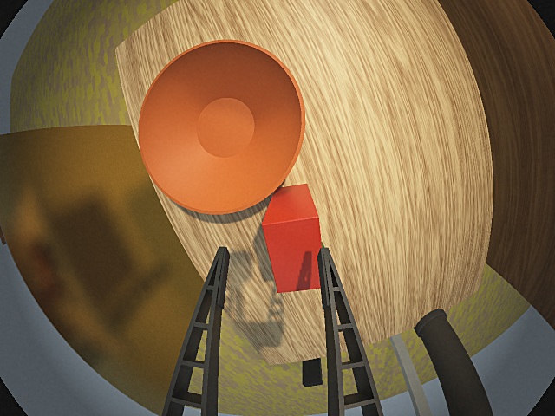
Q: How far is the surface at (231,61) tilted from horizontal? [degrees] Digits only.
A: 44
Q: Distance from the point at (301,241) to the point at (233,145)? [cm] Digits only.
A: 17
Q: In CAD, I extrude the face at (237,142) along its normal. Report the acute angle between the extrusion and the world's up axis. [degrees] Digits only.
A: 0
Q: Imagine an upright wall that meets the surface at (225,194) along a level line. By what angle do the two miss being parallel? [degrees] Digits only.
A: 46
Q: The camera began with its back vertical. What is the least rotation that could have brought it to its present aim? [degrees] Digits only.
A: 72
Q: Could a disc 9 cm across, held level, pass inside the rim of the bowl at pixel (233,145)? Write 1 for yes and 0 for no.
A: 1
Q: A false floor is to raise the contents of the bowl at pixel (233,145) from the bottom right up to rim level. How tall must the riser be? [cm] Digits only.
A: 5
